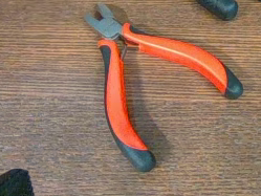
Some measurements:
[INFO] the red cutters at (115, 95) → the surface at (46, 147) length: 4.8 cm
[INFO] viewer distance to the red cutters at (115, 95): 19.2 cm
[INFO] range to the surface at (68, 121): 20.5 cm
